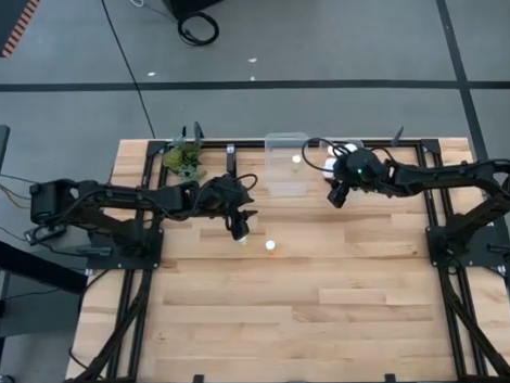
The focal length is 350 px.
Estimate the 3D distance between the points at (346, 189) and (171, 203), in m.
0.464
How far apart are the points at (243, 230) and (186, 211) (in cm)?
16.2
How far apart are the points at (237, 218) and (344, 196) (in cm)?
30.0
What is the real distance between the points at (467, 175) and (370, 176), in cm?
21.7
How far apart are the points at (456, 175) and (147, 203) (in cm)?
67.1
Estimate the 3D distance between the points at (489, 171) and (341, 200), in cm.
37.2
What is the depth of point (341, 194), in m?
0.949
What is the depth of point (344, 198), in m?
0.958
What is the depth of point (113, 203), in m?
0.728
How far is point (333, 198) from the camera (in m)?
0.936
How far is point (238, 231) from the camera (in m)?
0.902
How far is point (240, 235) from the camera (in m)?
0.902
